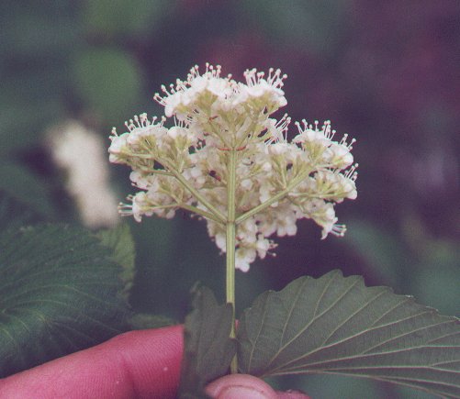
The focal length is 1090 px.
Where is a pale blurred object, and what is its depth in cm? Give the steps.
Pixel: (84, 172)
Edges: (64, 122), (106, 227)
Apparent size = √((106 − 64)² + (227 − 122)²) = 113 px
Real size ≈ 4.5 cm
Distance = focal length × real size ÷ apparent size = 1090 × 4.5 ÷ 113 = 43.4 cm
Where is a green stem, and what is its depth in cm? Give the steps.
Pixel: (230, 244)
Edges: (230, 150), (232, 372)
Apparent size = √((232 − 230)² + (372 − 150)²) = 222 px
Real size ≈ 5.3 cm
Distance = focal length × real size ÷ apparent size = 1090 × 5.3 ÷ 222 = 26.0 cm
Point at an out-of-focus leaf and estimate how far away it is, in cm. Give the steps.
Pixel: (121, 253)
Edges: (115, 227), (128, 298)
Apparent size = √((128 − 115)² + (298 − 227)²) = 72 px
Real size ≈ 2.0 cm
Distance = focal length × real size ÷ apparent size = 1090 × 2.0 ÷ 72 = 30.3 cm
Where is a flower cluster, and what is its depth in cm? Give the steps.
Pixel: (236, 161)
Edges: (113, 130), (355, 193)
Apparent size = √((355 − 113)² + (193 − 130)²) = 250 px
Real size ≈ 6.3 cm
Distance = focal length × real size ÷ apparent size = 1090 × 6.3 ÷ 250 = 27.5 cm
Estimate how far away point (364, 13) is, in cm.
54.9
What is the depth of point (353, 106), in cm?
51.0
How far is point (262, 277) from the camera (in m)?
0.424
